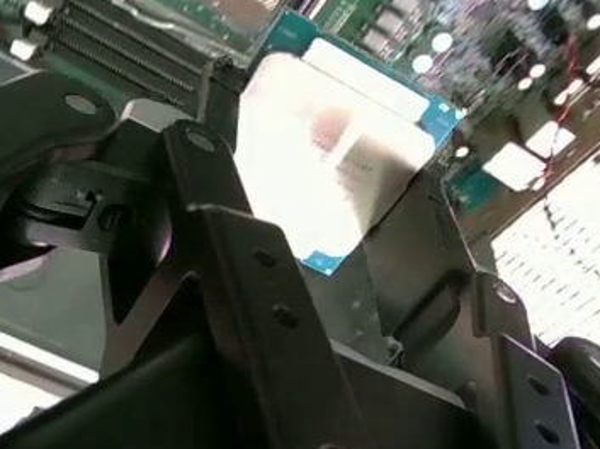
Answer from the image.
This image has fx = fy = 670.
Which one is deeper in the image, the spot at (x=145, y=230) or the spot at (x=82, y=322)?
The spot at (x=82, y=322).
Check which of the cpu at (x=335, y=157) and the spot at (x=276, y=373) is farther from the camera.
The cpu at (x=335, y=157).
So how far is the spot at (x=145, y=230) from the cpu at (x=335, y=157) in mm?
53 mm.
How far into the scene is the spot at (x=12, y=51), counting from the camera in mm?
280 mm.
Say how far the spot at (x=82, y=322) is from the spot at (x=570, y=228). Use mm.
274 mm.
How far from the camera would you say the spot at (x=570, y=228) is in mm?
381 mm.
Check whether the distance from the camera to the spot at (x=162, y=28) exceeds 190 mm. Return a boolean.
True
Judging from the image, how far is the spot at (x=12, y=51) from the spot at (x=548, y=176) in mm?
237 mm.
